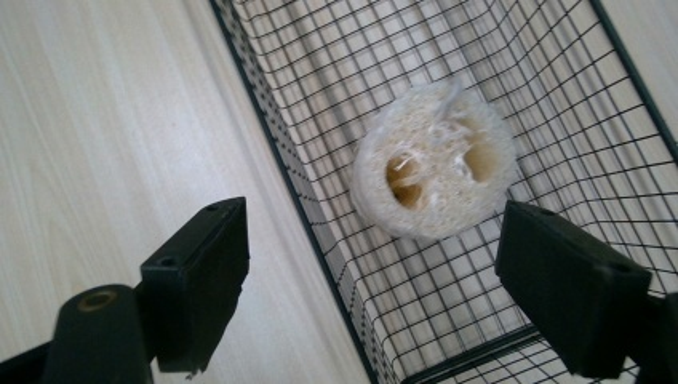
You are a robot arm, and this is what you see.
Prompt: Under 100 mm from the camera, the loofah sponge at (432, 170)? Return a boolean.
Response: False

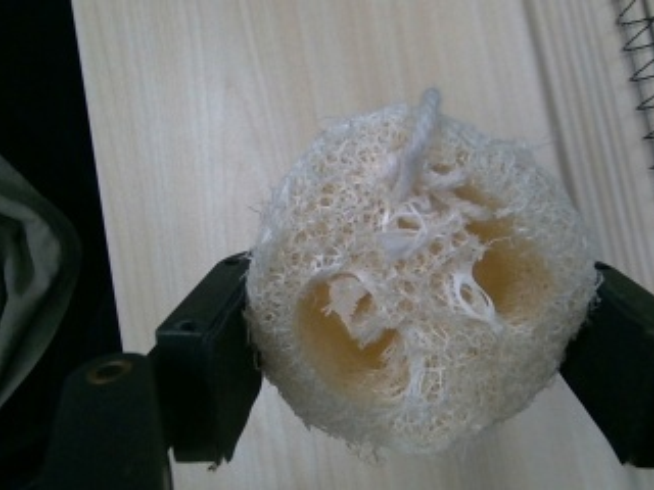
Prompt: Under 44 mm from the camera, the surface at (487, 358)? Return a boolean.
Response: False

